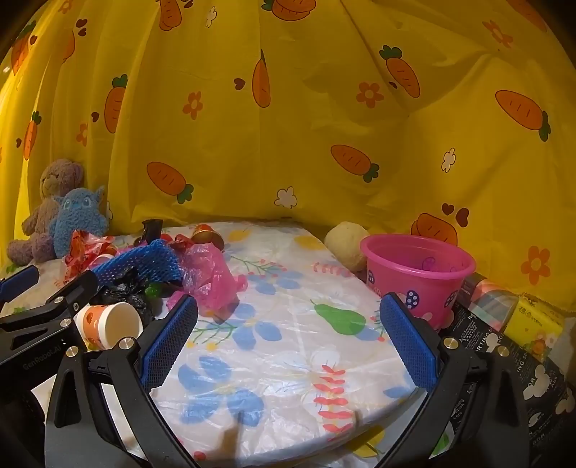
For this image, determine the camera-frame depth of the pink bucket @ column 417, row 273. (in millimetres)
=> 274 mm
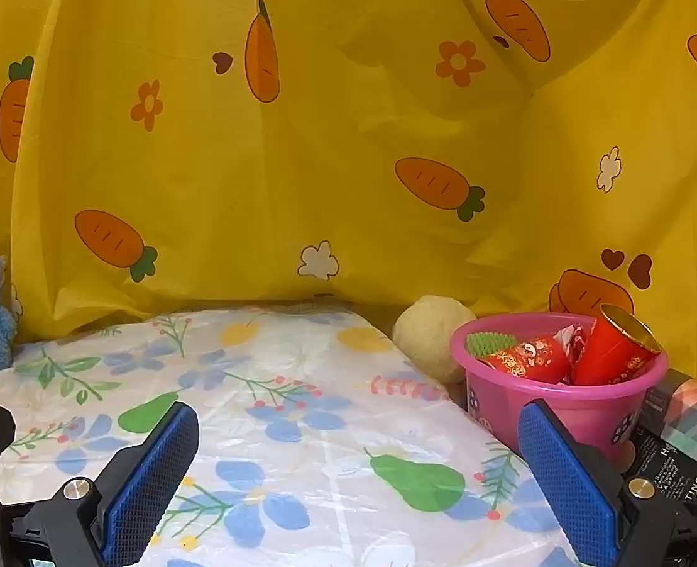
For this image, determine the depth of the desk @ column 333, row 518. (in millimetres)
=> 246 mm
